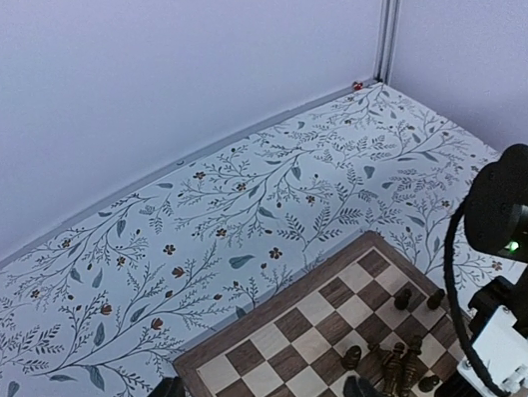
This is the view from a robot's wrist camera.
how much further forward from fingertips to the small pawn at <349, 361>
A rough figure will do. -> 15 cm
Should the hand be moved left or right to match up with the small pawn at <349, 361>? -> right
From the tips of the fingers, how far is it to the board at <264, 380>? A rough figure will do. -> 24 cm
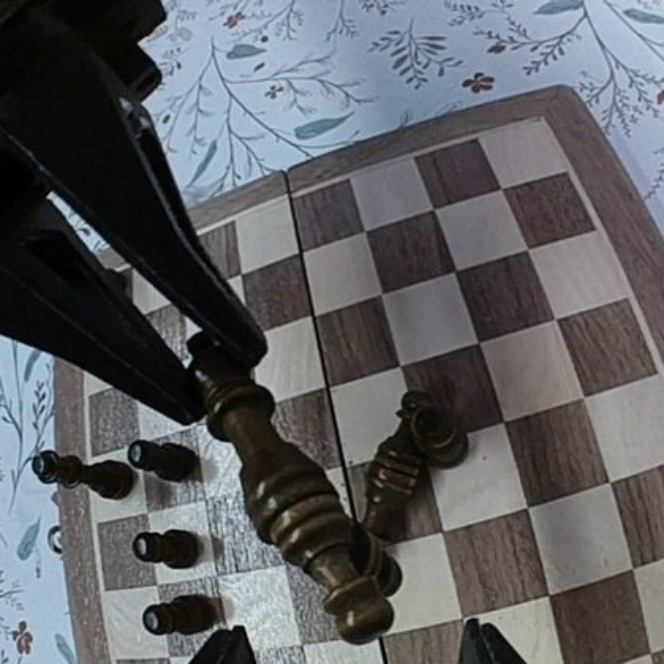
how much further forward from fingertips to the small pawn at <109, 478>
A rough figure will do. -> 11 cm
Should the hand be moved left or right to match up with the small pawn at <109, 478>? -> left
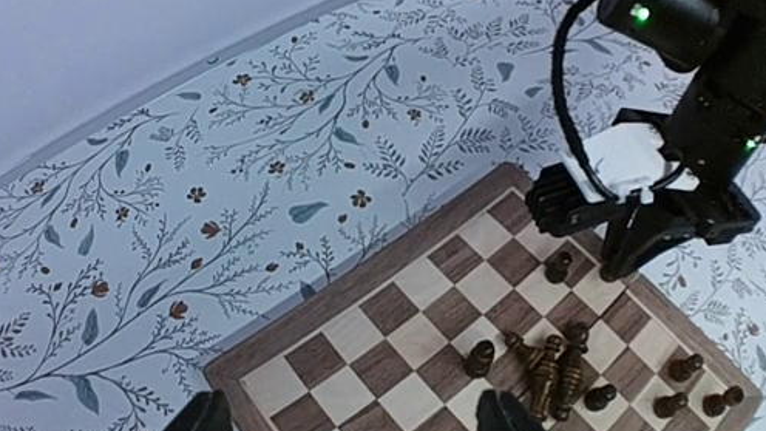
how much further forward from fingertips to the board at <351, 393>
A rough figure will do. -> 15 cm
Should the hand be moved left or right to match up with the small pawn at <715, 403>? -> right
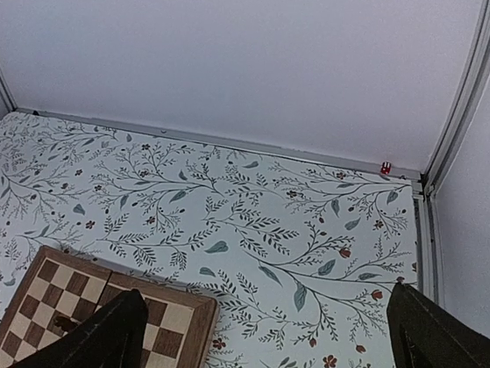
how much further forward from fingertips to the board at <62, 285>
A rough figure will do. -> 15 cm
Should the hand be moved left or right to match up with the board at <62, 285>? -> left
